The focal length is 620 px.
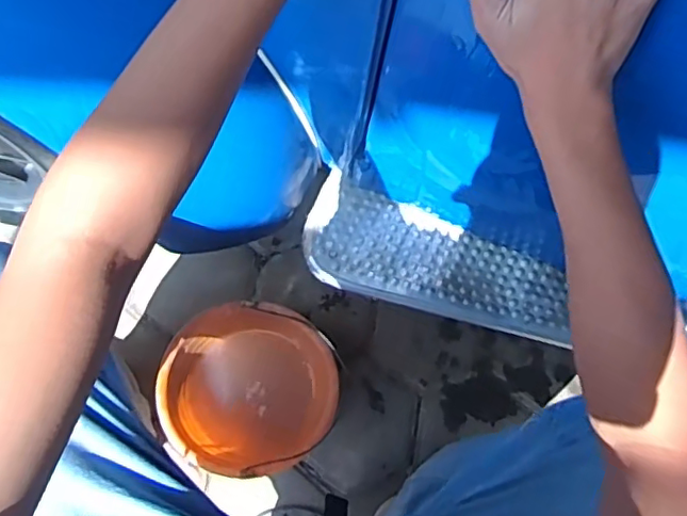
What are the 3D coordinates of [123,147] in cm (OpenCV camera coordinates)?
(-12.2, -6.1, 33.8)

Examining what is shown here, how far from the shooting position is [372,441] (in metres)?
1.017

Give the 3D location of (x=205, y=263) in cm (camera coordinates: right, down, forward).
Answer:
(-23.8, 1.0, 106.1)

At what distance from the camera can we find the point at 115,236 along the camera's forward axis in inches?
12.91

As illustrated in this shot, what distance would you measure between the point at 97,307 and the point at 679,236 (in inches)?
27.69

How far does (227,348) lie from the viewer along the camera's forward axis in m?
0.966

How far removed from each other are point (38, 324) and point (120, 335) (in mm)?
763

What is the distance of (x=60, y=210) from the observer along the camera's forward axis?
1.042 ft

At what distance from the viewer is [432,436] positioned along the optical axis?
3.368 feet

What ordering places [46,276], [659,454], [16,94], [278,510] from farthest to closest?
[278,510] → [16,94] → [659,454] → [46,276]

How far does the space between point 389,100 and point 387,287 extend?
0.298 meters

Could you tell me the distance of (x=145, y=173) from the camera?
33.9cm

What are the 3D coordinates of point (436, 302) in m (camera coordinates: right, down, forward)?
(0.127, 0.061, 0.868)

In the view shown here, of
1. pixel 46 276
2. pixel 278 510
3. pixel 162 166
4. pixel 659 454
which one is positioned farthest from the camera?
pixel 278 510

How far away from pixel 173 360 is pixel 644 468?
64.6cm

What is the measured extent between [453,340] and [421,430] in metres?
0.155

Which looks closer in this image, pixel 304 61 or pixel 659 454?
pixel 659 454

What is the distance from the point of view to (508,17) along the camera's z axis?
42.1 centimetres

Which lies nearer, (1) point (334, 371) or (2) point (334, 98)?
(2) point (334, 98)

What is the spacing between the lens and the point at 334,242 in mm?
869

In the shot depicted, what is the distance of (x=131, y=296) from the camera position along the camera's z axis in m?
1.066

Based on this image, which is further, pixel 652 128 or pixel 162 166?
pixel 652 128

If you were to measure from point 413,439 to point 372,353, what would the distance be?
6.04 inches
